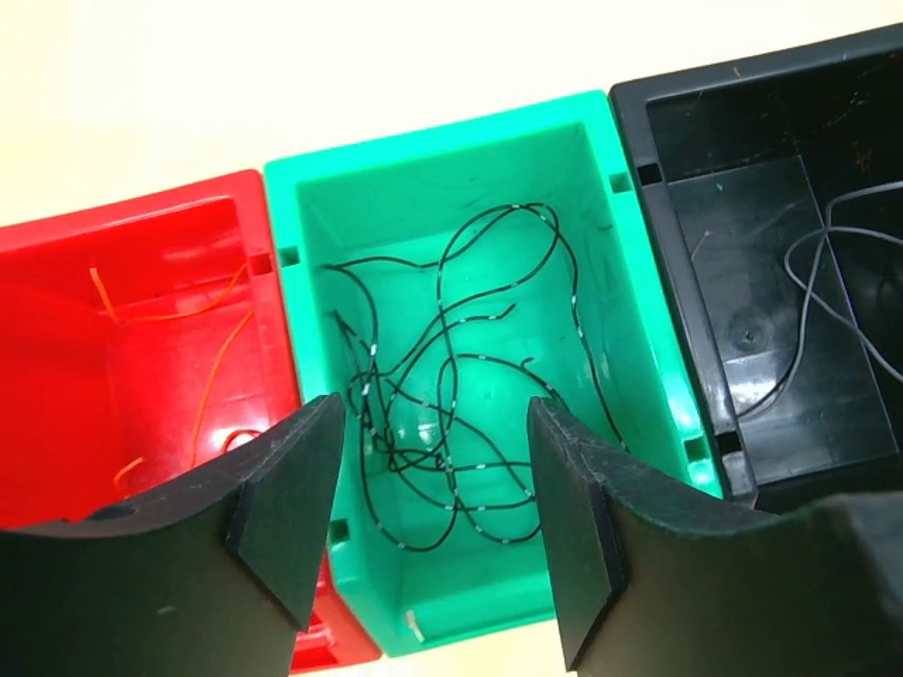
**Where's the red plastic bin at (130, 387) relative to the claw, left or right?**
left

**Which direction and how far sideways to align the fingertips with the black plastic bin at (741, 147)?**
128 millimeters right

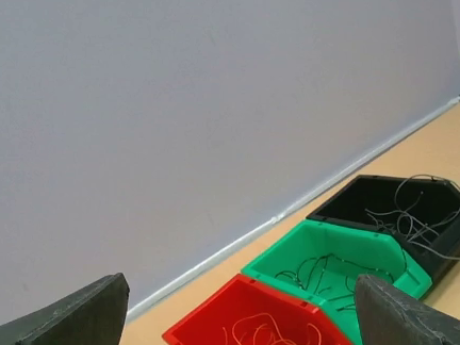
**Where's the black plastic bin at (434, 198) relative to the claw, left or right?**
right

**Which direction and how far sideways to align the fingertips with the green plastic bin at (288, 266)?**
48 millimeters right

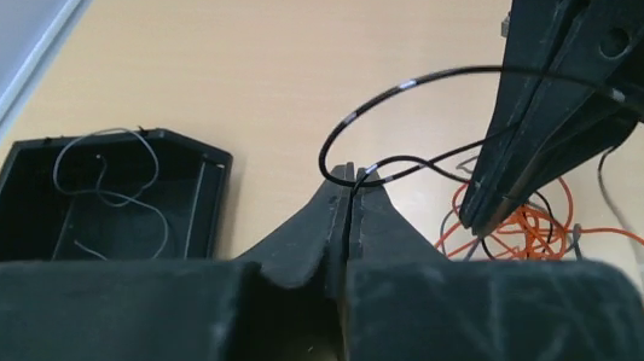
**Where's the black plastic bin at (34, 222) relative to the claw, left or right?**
left

